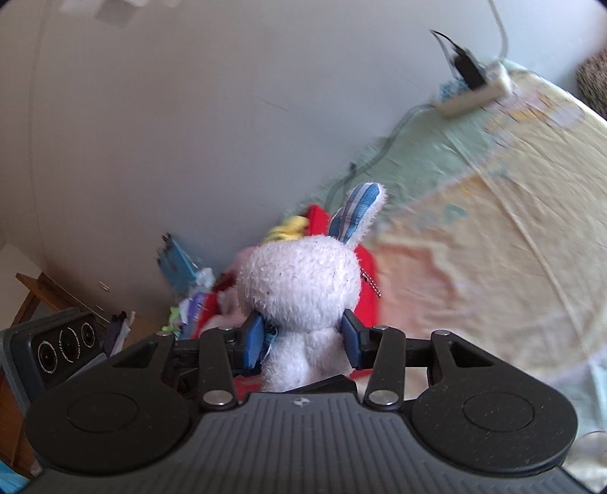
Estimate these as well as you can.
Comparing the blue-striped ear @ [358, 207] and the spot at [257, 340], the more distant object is the blue-striped ear @ [358, 207].
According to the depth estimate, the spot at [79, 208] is 106cm from the camera.
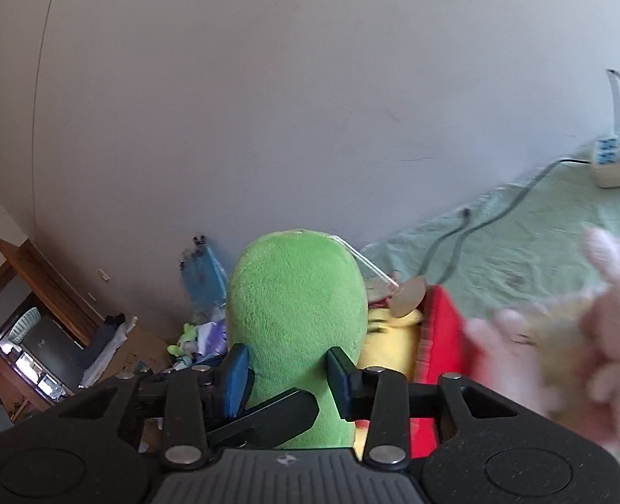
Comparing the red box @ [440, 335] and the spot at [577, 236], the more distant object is the spot at [577, 236].
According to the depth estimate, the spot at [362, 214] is 77cm from the camera.
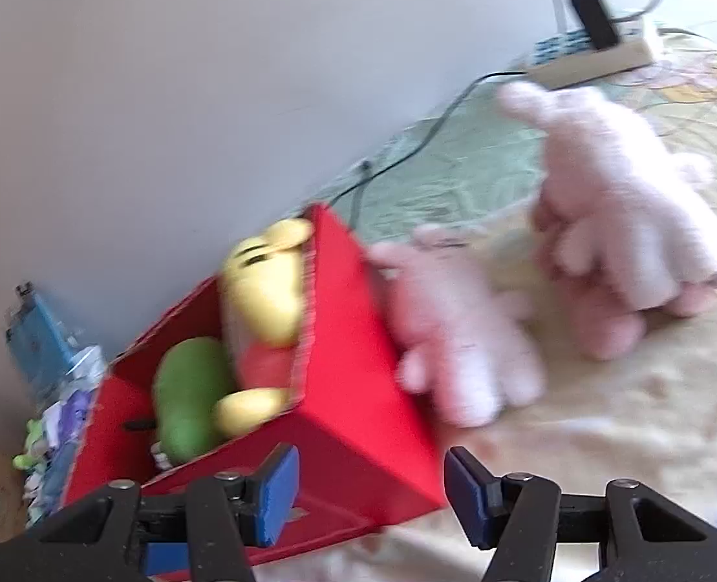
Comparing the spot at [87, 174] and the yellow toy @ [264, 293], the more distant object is the spot at [87, 174].
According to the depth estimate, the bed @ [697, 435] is 19cm from the camera.
